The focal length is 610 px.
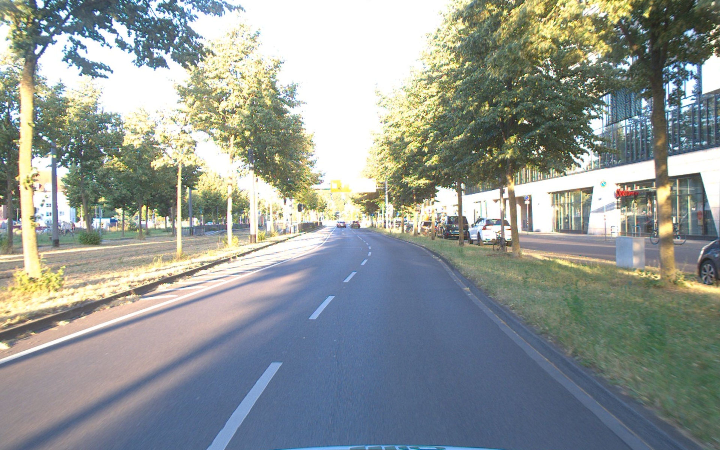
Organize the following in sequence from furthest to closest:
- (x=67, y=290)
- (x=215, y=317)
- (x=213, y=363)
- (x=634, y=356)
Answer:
(x=67, y=290), (x=215, y=317), (x=213, y=363), (x=634, y=356)

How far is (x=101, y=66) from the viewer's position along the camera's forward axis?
11.6 metres

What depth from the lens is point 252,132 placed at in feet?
99.5

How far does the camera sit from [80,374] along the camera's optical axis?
19.4 feet

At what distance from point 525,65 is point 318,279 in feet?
23.0

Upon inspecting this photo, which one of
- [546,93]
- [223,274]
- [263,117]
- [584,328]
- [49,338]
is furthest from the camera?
[263,117]

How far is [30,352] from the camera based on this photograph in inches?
270

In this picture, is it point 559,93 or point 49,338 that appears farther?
point 559,93

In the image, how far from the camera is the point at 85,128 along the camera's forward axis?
125 feet

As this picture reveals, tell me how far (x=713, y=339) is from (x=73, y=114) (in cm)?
4076

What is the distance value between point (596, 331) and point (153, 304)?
745 centimetres

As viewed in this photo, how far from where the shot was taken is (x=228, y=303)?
431 inches

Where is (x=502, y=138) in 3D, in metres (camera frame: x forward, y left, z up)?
(24.20, -5.45, 3.17)

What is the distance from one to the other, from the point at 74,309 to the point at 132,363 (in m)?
3.83

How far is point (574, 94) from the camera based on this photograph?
766 inches

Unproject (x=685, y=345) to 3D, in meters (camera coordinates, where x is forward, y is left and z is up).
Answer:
(5.89, -3.11, -1.15)

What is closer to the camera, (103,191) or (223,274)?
(223,274)

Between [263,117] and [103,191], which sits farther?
[103,191]

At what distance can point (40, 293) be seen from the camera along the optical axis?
34.9ft

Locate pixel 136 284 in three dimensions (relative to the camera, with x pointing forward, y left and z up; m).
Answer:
(12.70, 4.81, -1.26)

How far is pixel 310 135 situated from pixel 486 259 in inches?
1264

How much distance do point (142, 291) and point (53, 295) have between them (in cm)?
219

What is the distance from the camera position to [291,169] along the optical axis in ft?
137
